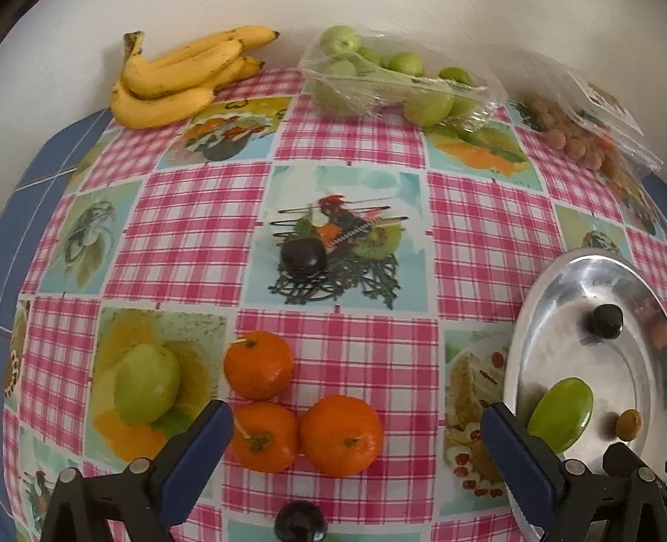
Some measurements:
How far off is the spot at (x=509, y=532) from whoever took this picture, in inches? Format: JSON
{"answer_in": 4.1}

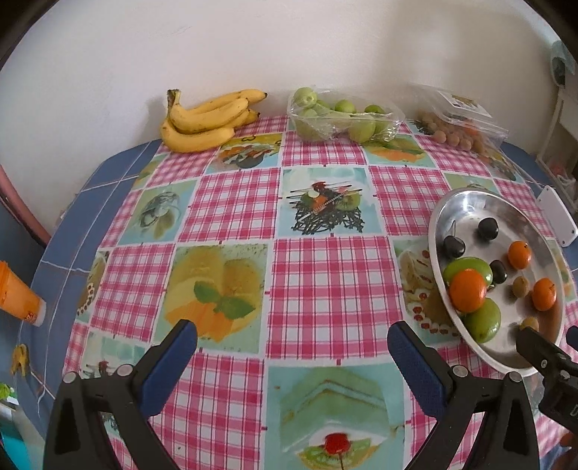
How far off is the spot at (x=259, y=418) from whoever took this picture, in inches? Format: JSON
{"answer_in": 5.4}

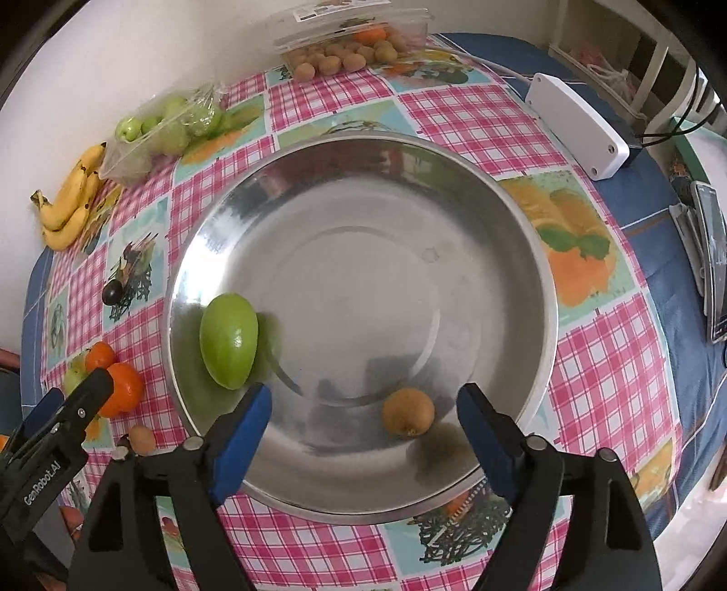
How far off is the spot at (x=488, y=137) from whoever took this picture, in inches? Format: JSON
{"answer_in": 7.2}

